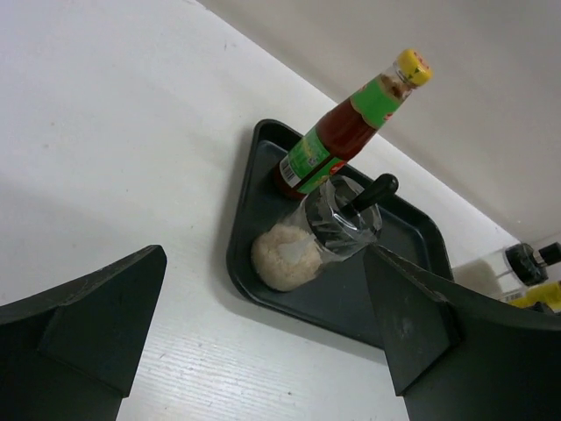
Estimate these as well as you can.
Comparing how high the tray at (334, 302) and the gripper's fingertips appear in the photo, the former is lower.
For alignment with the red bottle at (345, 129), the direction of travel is right.
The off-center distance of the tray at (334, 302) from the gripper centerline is 0.068 meters right.
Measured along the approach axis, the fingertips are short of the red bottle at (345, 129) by 0.187 meters.
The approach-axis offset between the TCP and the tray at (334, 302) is 0.077 meters.
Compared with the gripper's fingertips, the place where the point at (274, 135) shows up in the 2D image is higher.
